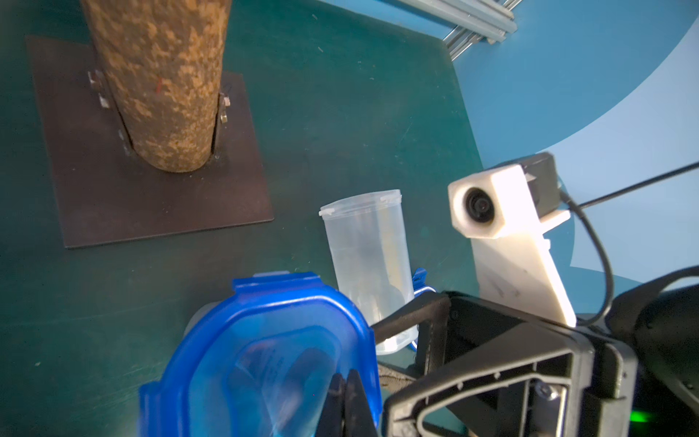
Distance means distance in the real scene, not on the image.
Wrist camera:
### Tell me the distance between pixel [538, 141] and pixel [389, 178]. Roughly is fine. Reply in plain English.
A straight line from pixel [538, 141] to pixel [389, 178] would be 314 millimeters long.

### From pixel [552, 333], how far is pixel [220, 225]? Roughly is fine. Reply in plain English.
The real-world distance between pixel [552, 333] and pixel [220, 225] is approximately 229 millimeters.

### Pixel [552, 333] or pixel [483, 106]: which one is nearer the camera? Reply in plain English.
Comparing pixel [552, 333] with pixel [483, 106], the nearer to the camera is pixel [552, 333].

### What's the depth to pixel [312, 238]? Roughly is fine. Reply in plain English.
In camera coordinates, pixel [312, 238] has a depth of 257 millimeters.

